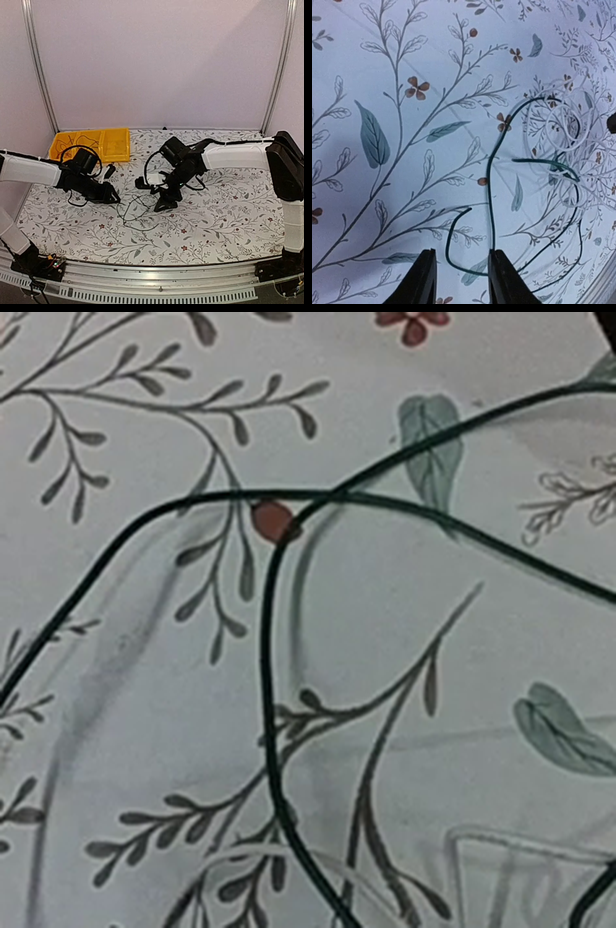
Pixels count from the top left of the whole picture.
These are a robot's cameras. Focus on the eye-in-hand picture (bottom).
**Question:** Looking at this photo, what's the depth of point (x=147, y=696)?
A) 16.1 cm B) 67.8 cm C) 33.1 cm
**Answer:** A)

**Question:** Point (x=254, y=835) and point (x=144, y=488): which one is nearer to the camera?
A) point (x=144, y=488) B) point (x=254, y=835)
**Answer:** B)

**Question:** Give me the depth of point (x=342, y=905).
A) 14.4 cm B) 27.0 cm C) 7.6 cm
**Answer:** A)

**Question:** what depth is point (x=40, y=746) at
A) 26.1 cm B) 10.0 cm C) 6.2 cm D) 16.2 cm
**Answer:** D)

